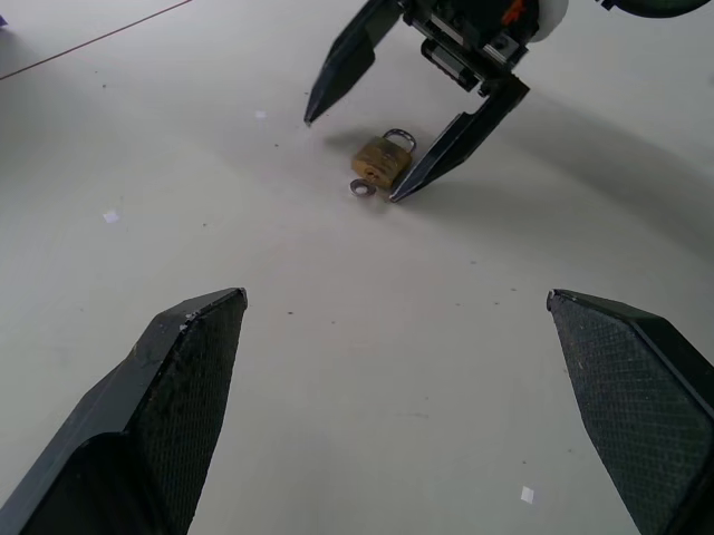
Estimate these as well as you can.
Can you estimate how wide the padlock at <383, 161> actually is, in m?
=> 0.023 m
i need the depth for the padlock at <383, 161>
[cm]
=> 22.3 cm
